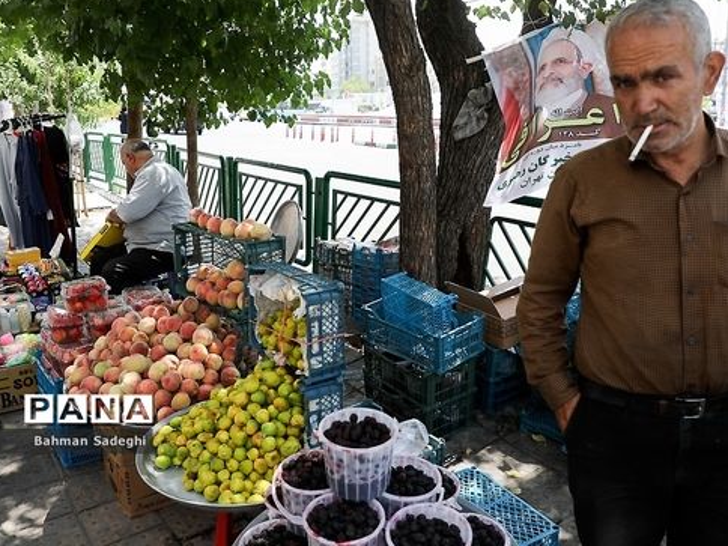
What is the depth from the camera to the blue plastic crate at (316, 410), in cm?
328.9
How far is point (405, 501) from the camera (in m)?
2.48
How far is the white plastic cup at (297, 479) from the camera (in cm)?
251.0
